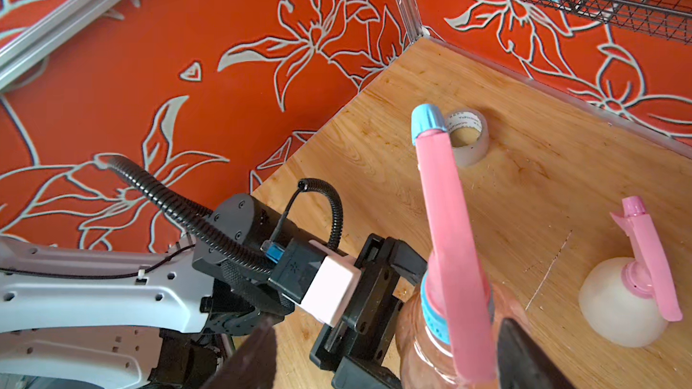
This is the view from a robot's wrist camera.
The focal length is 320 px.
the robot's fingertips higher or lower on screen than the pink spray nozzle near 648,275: Lower.
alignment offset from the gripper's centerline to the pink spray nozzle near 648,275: Right: 8.6in and down: 4.7in.
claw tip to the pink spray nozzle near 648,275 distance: 11.2in.
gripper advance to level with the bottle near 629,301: 6.1in.
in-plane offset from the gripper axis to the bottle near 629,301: Right: 9.0in and down: 6.6in.
